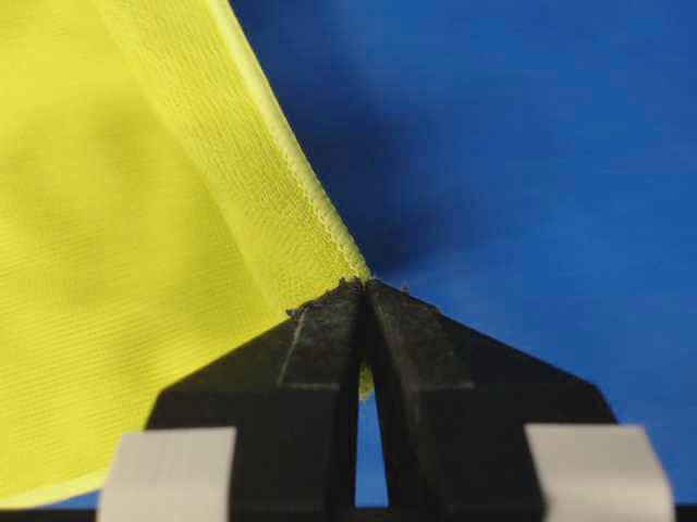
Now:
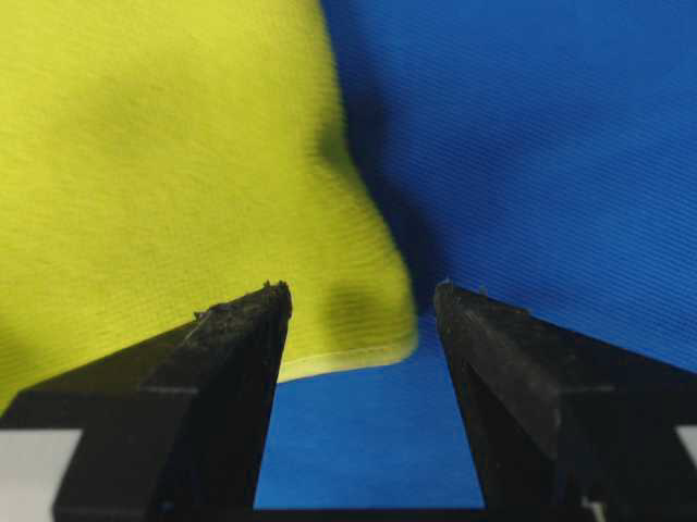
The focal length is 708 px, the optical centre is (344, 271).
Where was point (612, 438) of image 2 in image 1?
on the gripper
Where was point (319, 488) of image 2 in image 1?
out of view
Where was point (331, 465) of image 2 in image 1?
out of view
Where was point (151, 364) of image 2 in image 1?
on the gripper
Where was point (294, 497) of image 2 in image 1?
out of view
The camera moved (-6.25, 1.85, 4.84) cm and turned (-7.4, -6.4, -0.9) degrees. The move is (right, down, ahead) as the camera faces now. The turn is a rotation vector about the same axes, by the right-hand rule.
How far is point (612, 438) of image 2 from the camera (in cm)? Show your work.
Same point in image 1: it moves with the camera, so can't triangulate
Estimated depth ≈ 7.7 cm
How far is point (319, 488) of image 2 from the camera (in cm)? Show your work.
Same point in image 1: out of view, so can't triangulate
Estimated depth ≈ 21.4 cm
